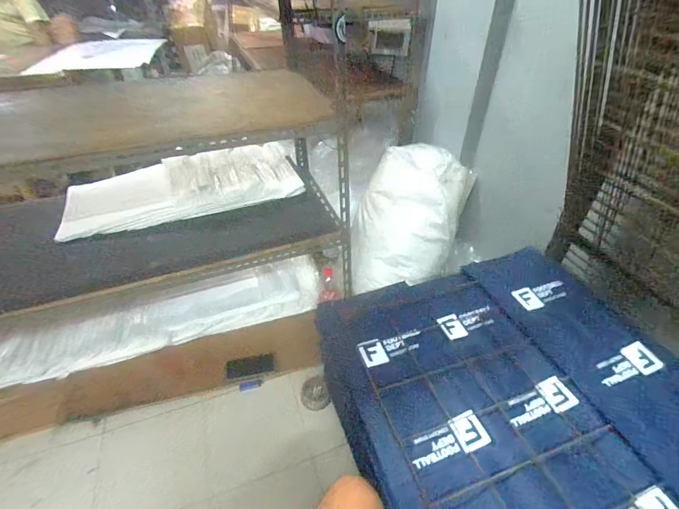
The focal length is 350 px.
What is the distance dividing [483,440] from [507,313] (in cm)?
32.6

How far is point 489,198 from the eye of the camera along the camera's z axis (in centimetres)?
146.3

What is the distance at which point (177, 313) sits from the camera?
1364 mm

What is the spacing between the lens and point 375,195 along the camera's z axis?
129.1 cm

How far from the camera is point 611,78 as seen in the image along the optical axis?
0.660 m

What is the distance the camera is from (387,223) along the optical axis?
4.169 ft

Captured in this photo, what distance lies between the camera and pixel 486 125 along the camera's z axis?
134.3 cm

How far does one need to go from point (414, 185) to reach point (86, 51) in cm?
202.3

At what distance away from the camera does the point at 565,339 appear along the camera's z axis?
79.5cm

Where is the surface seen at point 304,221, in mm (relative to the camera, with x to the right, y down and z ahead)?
(-134, -128, 1368)

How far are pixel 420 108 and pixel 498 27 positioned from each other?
51.9cm

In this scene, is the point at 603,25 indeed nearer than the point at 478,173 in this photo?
Yes

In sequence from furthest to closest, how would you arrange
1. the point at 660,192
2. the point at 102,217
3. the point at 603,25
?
the point at 102,217, the point at 660,192, the point at 603,25

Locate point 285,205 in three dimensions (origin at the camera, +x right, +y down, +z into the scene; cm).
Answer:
(-19.6, -17.8, 128.2)

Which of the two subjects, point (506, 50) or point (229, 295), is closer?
point (506, 50)

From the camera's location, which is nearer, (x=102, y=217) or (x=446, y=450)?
(x=446, y=450)

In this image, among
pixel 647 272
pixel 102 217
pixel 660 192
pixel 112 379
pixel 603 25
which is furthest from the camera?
pixel 112 379

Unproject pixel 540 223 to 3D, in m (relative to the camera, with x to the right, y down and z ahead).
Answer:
(0.811, -0.125, 1.425)

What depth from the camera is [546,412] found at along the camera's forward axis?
2.259ft

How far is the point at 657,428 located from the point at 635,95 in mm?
598

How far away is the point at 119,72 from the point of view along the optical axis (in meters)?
2.221

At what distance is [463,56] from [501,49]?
352mm

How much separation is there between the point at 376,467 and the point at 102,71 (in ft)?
7.811
